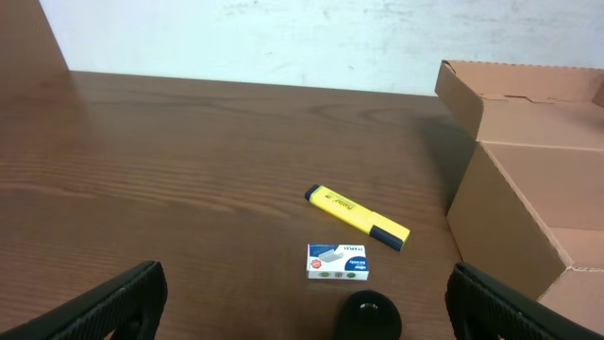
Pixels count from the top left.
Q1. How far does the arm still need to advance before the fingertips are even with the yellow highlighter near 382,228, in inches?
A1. 6.9 in

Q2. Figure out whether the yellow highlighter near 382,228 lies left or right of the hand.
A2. right

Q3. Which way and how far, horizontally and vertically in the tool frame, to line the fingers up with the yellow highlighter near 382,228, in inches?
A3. right 3.0 in, down 4.4 in

